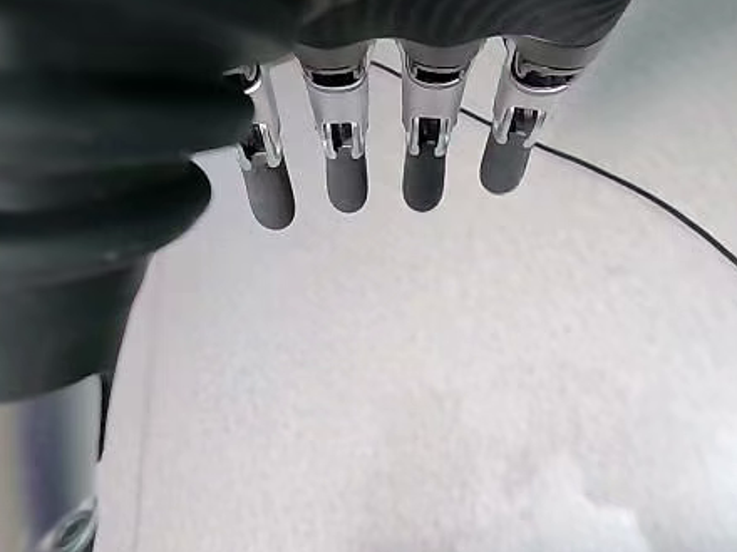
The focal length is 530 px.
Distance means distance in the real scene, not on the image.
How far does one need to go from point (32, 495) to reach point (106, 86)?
4.9 cm

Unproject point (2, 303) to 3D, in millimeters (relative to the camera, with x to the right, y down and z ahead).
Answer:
(-32, 3, 48)

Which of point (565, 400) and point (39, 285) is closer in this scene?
point (39, 285)

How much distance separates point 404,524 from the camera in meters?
0.501

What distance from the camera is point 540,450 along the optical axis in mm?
483

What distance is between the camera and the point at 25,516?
0.208ft

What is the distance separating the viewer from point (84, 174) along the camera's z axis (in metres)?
0.045

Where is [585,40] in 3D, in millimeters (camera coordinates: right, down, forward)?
(31, -33, 80)

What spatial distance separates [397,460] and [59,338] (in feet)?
1.679

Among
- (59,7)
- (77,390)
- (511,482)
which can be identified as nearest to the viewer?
(59,7)

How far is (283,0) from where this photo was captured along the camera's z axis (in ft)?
0.160

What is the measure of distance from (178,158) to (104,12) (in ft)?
0.042

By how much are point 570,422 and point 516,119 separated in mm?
408

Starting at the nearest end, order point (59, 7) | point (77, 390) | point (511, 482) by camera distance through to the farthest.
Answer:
1. point (59, 7)
2. point (77, 390)
3. point (511, 482)

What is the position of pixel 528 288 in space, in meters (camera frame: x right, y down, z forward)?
(0.163, 0.013, 0.542)

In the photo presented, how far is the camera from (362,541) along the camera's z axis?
1.675ft

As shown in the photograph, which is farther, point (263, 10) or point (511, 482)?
point (511, 482)

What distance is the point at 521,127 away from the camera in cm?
15.2

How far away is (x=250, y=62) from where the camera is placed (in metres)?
0.052

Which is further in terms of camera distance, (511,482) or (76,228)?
(511,482)

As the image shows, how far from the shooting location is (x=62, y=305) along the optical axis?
51 mm

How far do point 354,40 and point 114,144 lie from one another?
39mm
